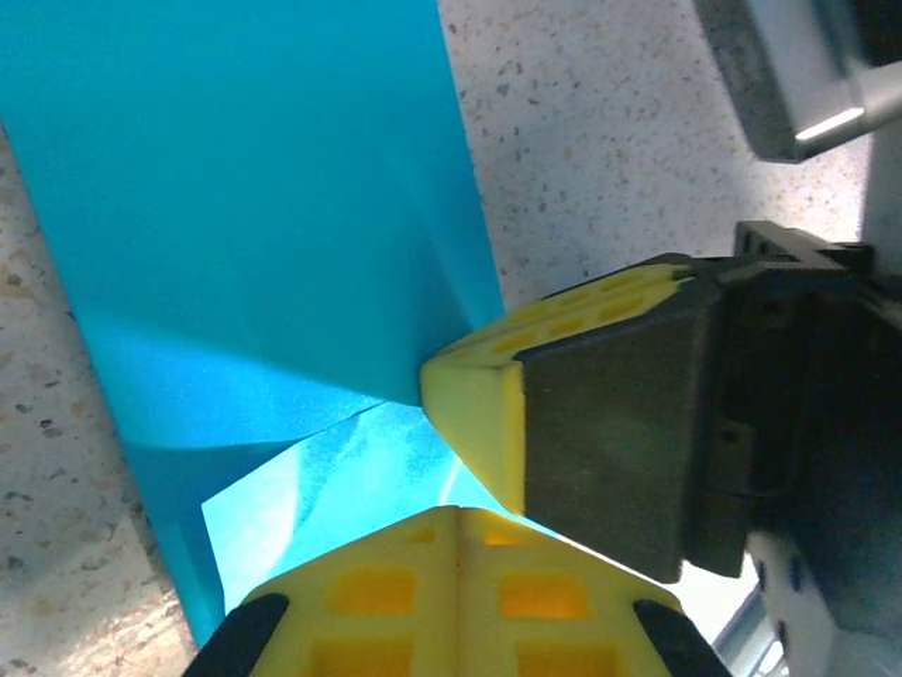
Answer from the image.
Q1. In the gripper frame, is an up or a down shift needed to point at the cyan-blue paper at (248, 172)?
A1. Move up.

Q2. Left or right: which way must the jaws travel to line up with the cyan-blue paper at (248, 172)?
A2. Left, that's it.

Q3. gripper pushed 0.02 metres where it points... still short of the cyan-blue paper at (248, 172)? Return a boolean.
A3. True

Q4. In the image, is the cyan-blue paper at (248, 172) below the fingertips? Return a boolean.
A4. False.

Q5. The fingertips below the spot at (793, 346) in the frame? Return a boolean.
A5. True.

